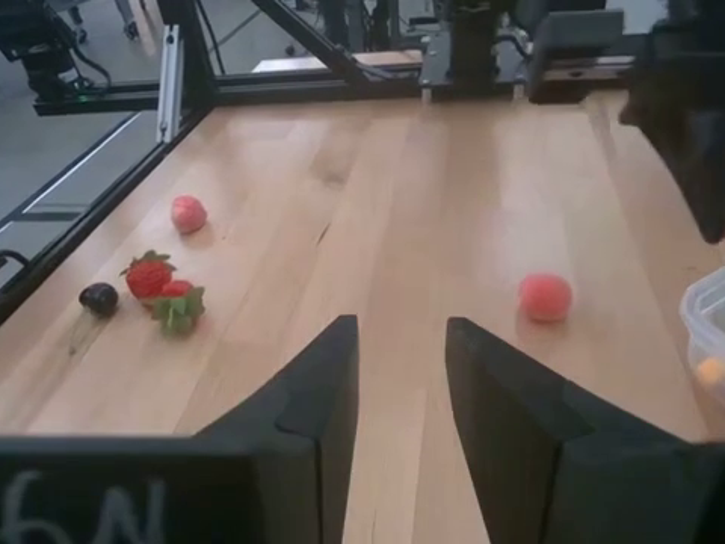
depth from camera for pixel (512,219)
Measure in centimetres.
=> Around 39.9 centimetres
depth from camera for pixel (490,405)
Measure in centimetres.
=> Around 8.1 centimetres
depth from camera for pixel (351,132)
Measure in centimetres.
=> Around 56.7 centimetres
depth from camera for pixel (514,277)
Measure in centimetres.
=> Around 34.7 centimetres
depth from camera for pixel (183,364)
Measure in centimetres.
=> Around 31.8 centimetres
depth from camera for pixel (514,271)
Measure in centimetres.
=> Around 35.1 centimetres
